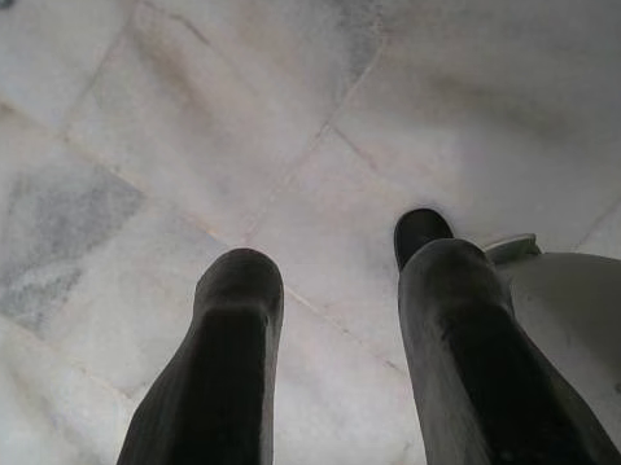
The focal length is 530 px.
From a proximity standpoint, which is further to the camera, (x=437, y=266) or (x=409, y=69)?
(x=409, y=69)

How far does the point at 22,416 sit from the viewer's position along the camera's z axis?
0.670m

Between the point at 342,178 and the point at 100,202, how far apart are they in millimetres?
288

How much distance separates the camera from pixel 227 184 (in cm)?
60.9

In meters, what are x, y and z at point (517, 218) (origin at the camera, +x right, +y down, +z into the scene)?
(0.223, -0.015, 0.577)

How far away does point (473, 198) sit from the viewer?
0.580 metres

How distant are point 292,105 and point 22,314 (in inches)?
16.57

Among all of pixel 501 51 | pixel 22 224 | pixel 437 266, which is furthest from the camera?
pixel 22 224

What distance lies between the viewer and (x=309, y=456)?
62.7cm

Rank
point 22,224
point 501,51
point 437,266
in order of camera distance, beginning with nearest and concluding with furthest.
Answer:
point 437,266 < point 501,51 < point 22,224

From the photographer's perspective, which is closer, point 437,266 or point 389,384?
point 437,266

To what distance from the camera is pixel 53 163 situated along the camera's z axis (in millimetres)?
633

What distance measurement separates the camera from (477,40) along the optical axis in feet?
1.873

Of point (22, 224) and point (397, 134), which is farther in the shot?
point (22, 224)

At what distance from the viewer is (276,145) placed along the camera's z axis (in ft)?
1.965

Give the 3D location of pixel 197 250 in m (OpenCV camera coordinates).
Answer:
(-0.131, 0.021, 0.620)

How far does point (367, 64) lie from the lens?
1.914 ft

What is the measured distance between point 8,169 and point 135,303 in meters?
0.224

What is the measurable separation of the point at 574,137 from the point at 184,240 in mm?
441

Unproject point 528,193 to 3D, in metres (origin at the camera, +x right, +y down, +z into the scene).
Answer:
(0.232, -0.041, 0.574)

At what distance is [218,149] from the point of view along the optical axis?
23.88 inches

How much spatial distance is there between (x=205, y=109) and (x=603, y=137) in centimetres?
42.8

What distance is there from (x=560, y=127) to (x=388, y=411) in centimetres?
36.3
